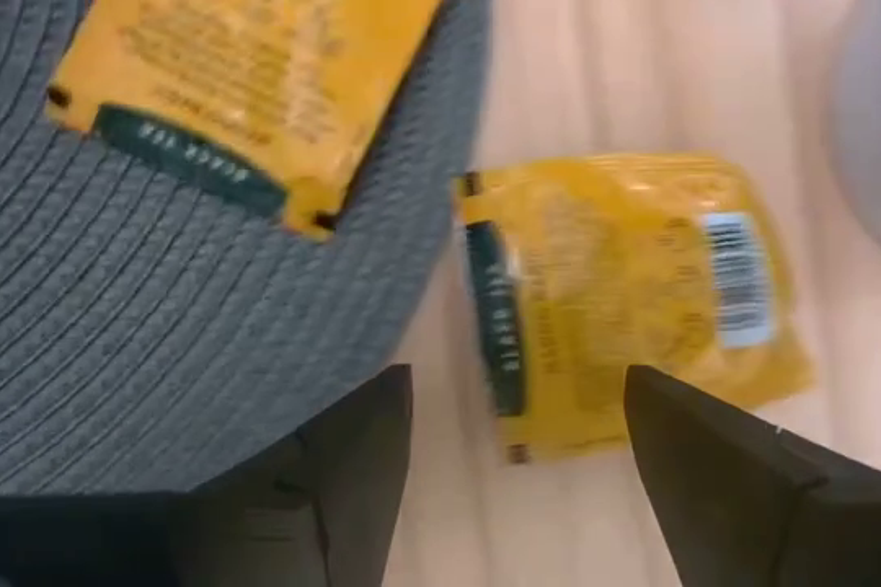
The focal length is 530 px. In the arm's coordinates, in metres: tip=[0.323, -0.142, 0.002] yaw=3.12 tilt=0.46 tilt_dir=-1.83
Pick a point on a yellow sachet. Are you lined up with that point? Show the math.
Yellow sachet: pixel (630, 268)
Going straight down, the gripper lands at: (522, 385)
Gap right in the picture ~ 0.023 m
Gap up in the picture ~ 0.026 m
Picture right, in the arm's axes = (cos(yaw), sin(yaw)) = (cos(3.12), sin(3.12)) = (-1.000, 0.022)
Picture up, in the arm's axes = (-sin(yaw), cos(yaw)) = (-0.022, -1.000)
Move = gap right * picture right + gap up * picture up = 0.023 * (-1.000, 0.022) + 0.026 * (-0.022, -1.000) = (-0.024, -0.025) m
New position = tip + move = (0.323, -0.142) + (-0.024, -0.025) = (0.299, -0.167) m
Length of the move = sqrt((-0.024)**2 + (-0.025)**2) = 0.035 m
Lined up (within 0.02 m)? 0.035 >= 0.02, so no
